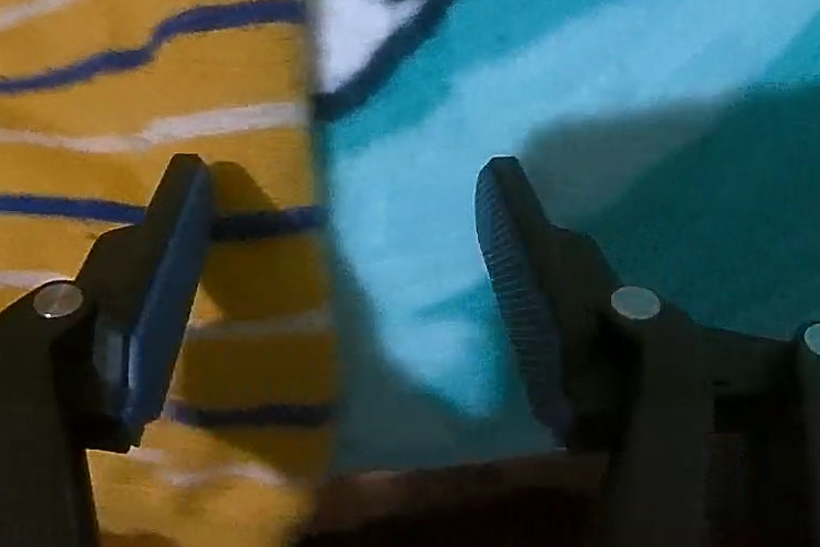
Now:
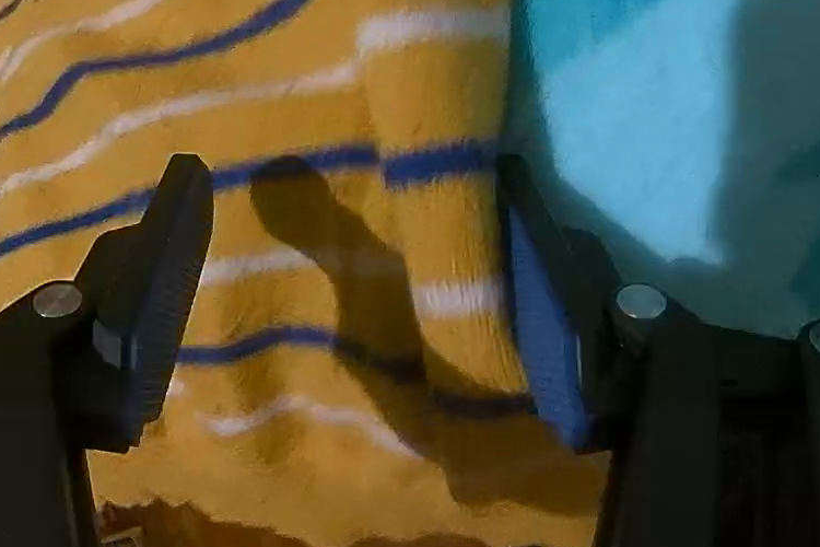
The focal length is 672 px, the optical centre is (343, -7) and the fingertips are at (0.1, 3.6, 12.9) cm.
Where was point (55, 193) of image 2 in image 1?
out of view
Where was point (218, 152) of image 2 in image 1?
out of view
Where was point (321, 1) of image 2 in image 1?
[101, 82]
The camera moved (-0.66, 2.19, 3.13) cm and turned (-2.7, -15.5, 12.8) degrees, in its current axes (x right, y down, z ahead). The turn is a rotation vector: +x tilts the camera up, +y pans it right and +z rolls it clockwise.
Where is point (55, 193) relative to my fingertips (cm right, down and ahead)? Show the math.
Same point in image 1: out of view, so can't triangulate
Depth ≈ 19.9 cm
Right of the camera ≈ -9.5 cm
Down from the camera ≈ 6.5 cm
Offset = (right, down, depth) - fingertips = (-9.5, 6.5, 19.9) - (0.1, 3.6, 12.9) = (-9.6, 2.9, 7.0) cm
Between the fingers? no
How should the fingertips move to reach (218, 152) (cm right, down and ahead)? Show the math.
Same point in image 1: out of view, so can't triangulate
Depth ≈ 15.5 cm
Right of the camera ≈ -3.0 cm
Down from the camera ≈ 3.8 cm
Offset = (right, down, depth) - fingertips = (-3.0, 3.8, 15.5) - (0.1, 3.6, 12.9) = (-3.1, 0.2, 2.6) cm
Between the fingers? no
